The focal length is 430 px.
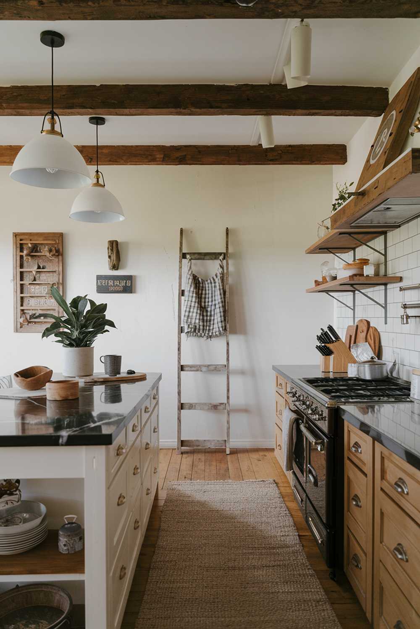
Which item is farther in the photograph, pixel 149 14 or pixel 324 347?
pixel 324 347

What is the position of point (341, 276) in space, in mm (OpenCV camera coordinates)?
(937, -274, 3072)

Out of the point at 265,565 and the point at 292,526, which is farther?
the point at 292,526

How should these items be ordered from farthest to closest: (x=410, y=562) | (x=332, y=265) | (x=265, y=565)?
(x=332, y=265)
(x=265, y=565)
(x=410, y=562)

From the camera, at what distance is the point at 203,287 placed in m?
4.16

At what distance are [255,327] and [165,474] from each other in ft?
5.24

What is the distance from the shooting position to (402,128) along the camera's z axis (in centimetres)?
258

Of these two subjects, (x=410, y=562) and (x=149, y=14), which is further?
(x=149, y=14)

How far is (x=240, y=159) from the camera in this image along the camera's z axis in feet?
13.2

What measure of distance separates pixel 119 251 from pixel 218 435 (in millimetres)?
2050

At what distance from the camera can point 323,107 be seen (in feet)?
9.66

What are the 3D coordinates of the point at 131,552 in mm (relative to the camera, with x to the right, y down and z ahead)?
(-352, 1072, 1938)

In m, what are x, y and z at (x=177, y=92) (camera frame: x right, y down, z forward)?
(-0.22, -1.49, 2.89)

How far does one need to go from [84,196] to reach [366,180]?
6.16 ft

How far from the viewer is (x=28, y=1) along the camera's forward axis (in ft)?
6.57

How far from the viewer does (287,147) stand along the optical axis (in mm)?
3953

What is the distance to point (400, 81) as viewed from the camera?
275cm

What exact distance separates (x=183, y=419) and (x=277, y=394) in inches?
42.2

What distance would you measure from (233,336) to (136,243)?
52.1 inches

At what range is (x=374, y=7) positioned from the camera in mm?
2033

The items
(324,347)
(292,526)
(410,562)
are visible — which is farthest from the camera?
(324,347)

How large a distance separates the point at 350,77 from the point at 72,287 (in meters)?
2.96

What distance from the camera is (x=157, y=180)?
4242 millimetres
